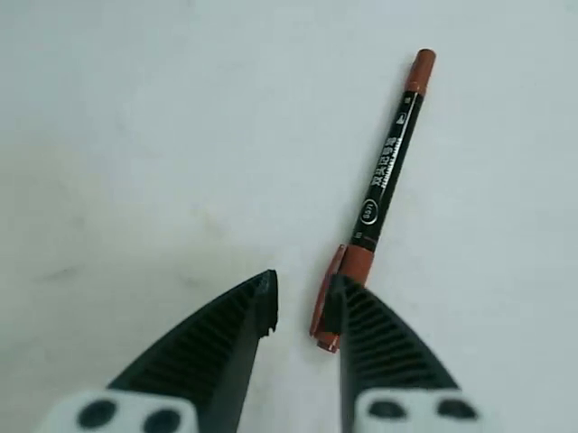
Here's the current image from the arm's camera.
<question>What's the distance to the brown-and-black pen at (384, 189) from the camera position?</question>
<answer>Roughly 174 mm</answer>
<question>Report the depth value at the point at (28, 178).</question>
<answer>Roughly 172 mm</answer>
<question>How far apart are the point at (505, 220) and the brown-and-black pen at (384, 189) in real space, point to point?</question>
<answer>Roughly 59 mm</answer>
